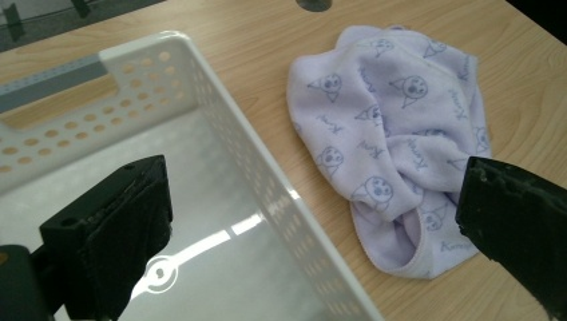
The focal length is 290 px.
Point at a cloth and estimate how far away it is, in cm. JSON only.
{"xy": [384, 99], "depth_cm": 25.8}
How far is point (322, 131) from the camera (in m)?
0.260
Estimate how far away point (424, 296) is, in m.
0.236
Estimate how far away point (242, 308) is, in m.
0.222
